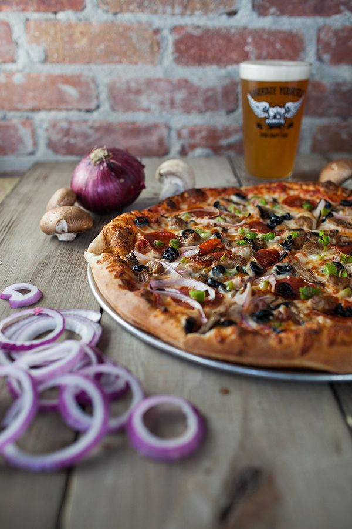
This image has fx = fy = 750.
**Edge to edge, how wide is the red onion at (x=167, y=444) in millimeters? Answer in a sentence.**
The true width of the red onion at (x=167, y=444) is 54 millimetres.

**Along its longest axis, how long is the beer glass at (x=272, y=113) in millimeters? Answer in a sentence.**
Measured end to end, the beer glass at (x=272, y=113) is approximately 138 millimetres.

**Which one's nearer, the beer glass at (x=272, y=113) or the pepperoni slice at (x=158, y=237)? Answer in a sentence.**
Of the beer glass at (x=272, y=113) and the pepperoni slice at (x=158, y=237), nearest the camera position is the pepperoni slice.

